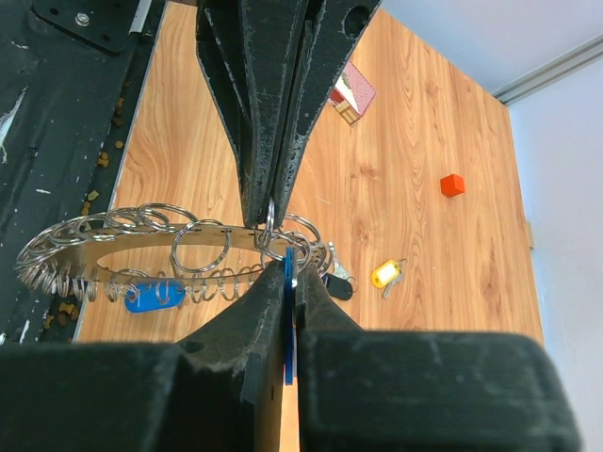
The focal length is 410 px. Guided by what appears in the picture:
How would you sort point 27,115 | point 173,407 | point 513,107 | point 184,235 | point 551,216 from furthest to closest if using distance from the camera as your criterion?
point 513,107 > point 551,216 > point 27,115 > point 184,235 > point 173,407

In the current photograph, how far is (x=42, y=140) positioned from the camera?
0.304 meters

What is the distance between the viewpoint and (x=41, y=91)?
31.1 cm

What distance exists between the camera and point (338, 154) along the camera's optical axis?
0.496 metres

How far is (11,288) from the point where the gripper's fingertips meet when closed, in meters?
0.226

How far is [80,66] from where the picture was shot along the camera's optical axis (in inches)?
13.18

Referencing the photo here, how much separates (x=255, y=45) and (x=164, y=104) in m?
0.289

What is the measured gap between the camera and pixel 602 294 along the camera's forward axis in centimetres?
63.6

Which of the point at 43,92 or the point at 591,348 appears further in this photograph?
the point at 591,348

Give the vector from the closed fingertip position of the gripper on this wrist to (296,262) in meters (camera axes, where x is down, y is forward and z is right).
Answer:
(-0.004, -0.008, 0.001)

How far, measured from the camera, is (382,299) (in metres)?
0.473

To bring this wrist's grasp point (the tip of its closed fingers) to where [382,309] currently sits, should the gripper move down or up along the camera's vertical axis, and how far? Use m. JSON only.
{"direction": "down", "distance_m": 0.080}

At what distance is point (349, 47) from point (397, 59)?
1.895 ft

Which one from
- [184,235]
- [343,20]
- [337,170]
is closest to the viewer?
[343,20]

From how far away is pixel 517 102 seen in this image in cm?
86.2

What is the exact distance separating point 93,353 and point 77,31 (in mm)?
387

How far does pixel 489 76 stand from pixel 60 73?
32.04 inches

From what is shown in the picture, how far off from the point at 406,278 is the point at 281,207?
39.3cm

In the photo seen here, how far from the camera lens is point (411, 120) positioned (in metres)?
0.616

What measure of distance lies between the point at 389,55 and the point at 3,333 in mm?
599

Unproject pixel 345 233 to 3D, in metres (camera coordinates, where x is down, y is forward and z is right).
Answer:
(0.008, 0.467, 0.051)

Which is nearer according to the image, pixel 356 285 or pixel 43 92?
pixel 43 92

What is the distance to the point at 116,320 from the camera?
0.989ft

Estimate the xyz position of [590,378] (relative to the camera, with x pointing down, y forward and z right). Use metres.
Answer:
(0.238, 0.619, 0.452)

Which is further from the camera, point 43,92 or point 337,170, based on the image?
point 337,170

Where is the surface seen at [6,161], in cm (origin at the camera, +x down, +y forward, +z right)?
(-4.5, 28.5, -20.7)

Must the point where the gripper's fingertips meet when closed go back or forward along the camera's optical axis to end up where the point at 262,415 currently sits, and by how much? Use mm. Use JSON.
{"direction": "back", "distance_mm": 86}
